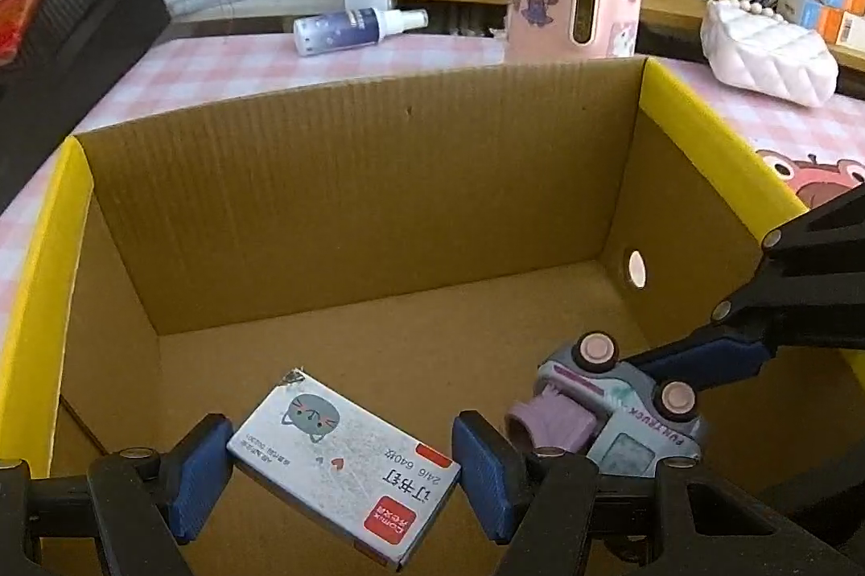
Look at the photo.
How far from the camera would you say the staple box located at 345,465 is?
13.7 cm.
Tell me the actual length of the staple box located at 345,465.
5.1 cm.
How far would I have to move to get from the staple box located at 345,465 to the cardboard box located at 360,200 in a straight line?
13.4 cm.
